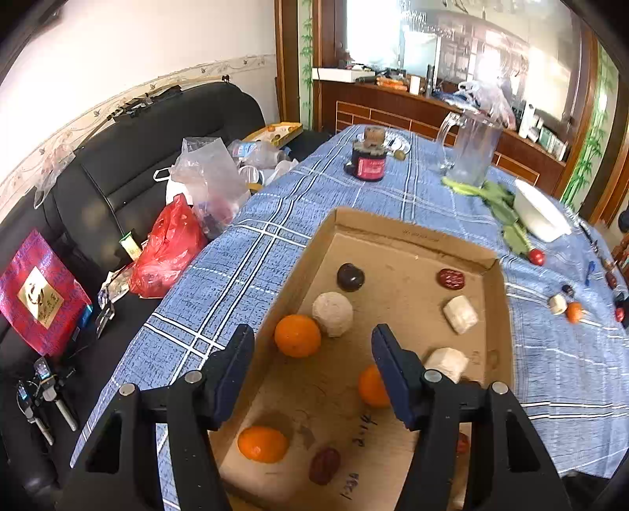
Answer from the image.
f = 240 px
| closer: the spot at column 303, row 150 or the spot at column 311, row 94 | The spot at column 303, row 150 |
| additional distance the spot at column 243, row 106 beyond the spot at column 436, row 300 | 29.4 inches |
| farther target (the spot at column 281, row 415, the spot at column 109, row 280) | The spot at column 109, row 280 |
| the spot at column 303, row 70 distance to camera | 41.5 inches |
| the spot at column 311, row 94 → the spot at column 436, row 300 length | 54.9 inches |
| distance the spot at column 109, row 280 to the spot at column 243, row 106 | 38.4 inches |
